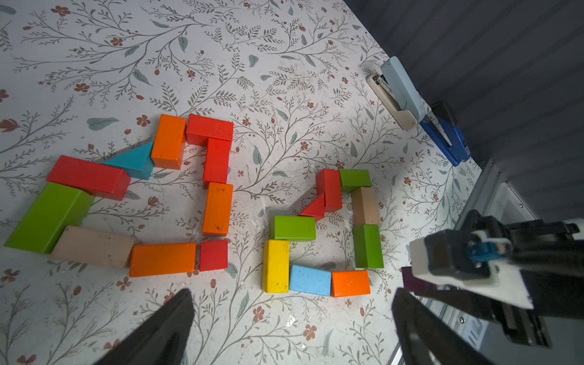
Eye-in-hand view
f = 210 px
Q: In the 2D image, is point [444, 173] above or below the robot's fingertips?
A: Point [444, 173] appears above the robot's fingertips in the 2D image.
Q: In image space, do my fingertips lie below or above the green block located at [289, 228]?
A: The fingertips appear below the green block located at [289, 228] in the frame.
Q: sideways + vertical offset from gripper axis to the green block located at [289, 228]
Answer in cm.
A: Shift 0.4 cm to the left and 8.8 cm down.
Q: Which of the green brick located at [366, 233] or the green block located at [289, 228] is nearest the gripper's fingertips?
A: The green block is the nearer one.
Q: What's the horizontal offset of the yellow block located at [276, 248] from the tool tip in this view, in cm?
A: It comes to 1.9 cm to the left.
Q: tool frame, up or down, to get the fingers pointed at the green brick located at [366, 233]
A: In the gripper's own frame, pointing straight at the green brick located at [366, 233] requires the gripper to move down.
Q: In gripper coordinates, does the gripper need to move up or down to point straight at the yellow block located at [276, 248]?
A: It's down.
